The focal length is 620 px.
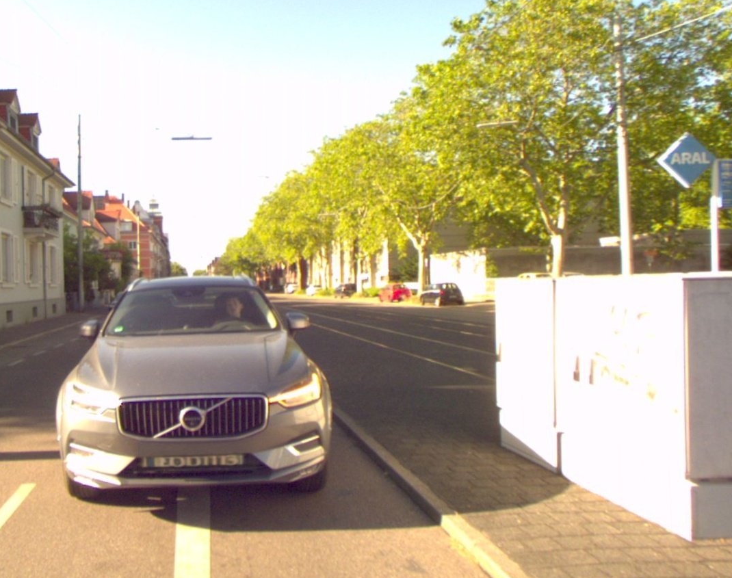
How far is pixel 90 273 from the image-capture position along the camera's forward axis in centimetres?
3542

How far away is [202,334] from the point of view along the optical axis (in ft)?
23.2

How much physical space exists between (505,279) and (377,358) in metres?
31.4

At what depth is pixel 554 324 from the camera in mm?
4922

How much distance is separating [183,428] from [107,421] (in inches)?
18.1

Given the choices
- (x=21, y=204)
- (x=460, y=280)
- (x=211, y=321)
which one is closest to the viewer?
(x=211, y=321)

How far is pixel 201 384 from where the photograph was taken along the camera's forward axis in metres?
3.99

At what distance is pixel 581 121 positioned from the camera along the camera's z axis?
121 ft

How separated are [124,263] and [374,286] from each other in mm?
28029

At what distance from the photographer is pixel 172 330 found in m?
6.86

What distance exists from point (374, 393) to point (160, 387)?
17.9 ft

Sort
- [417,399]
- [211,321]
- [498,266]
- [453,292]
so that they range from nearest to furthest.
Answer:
1. [211,321]
2. [417,399]
3. [453,292]
4. [498,266]

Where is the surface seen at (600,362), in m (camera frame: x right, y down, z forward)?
(1.35, 0.46, 4.45)

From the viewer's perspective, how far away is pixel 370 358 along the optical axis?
1309 centimetres

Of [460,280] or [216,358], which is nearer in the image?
[216,358]

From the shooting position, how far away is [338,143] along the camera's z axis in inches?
2258

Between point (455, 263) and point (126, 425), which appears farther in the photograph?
point (455, 263)

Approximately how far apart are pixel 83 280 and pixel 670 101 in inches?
1208

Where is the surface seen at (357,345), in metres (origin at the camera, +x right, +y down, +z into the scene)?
(-0.42, 1.36, 15.67)

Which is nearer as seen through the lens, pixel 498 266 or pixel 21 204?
pixel 21 204

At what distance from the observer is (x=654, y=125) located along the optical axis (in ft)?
98.4

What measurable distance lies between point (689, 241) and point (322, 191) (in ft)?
91.8

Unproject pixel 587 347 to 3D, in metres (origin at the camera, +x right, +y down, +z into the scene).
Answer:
(1.30, 0.38, 4.56)
